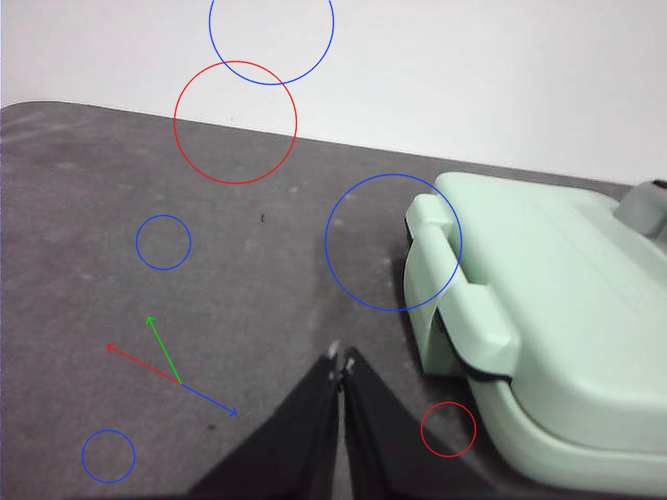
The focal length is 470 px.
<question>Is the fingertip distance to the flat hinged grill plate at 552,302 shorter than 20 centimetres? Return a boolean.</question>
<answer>True</answer>
